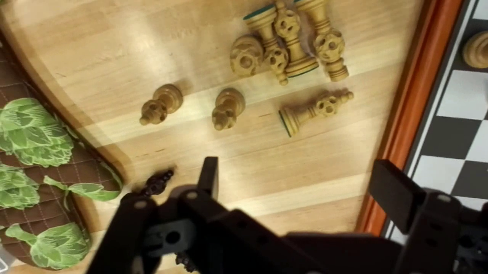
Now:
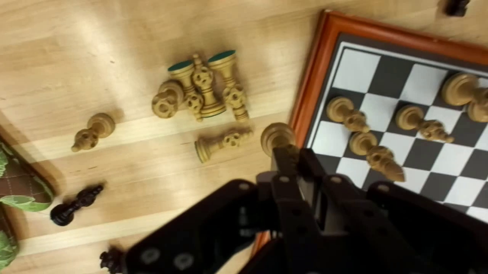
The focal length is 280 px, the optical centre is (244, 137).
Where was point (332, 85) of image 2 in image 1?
[472, 16]
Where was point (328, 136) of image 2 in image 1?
[462, 92]
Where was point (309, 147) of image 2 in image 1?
[434, 109]
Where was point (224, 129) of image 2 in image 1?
[314, 94]
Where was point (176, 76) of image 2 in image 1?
[254, 25]
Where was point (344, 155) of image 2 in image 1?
[485, 117]
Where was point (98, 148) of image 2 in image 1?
[165, 127]
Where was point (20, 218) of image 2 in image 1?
[91, 209]
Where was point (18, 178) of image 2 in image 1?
[85, 163]
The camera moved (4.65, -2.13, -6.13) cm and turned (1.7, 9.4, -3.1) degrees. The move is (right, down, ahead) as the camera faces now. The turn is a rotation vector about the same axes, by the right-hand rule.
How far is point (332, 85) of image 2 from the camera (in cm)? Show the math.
In image 1: (472, 16)
Lens distortion: small
Without the rotation = (472, 16) rotated by (-1.7, -9.4, 3.1) degrees = (407, 48)
Parallax in x = 407 - 332 = 75 px
Pixels from centre = 407 - 244 = 163 px
Depth = (focal length · move right - pixels from centre · move ahead) / parallax = (280 · 4.65 - 163 · (-6.13)) / 75 = (1302 - (-999.19)) / 75 = 2301.19 / 75 = 30.7 cm
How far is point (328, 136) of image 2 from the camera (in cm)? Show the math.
In image 1: (462, 92)
Lens distortion: small
Without the rotation = (462, 92) rotated by (-1.7, -9.4, 3.1) degrees = (397, 114)
Parallax in x = 397 - 328 = 69 px
Pixels from centre = 397 - 244 = 153 px
Depth = (focal length · move right - pixels from centre · move ahead) / parallax = (280 · 4.65 - 153 · (-6.13)) / 69 = (1302 - (-937.89)) / 69 = 2239.89 / 69 = 32.5 cm
